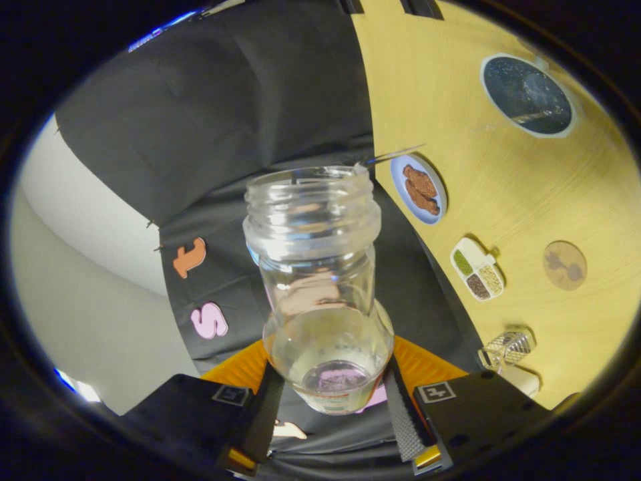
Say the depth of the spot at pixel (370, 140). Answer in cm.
96.8 cm

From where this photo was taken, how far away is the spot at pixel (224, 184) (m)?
1.149 m

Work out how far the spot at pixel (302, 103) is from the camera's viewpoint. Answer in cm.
80.7 cm

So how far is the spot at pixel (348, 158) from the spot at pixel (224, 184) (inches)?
28.1 in

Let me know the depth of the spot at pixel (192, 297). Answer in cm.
101.1 cm

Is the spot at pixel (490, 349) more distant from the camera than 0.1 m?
yes

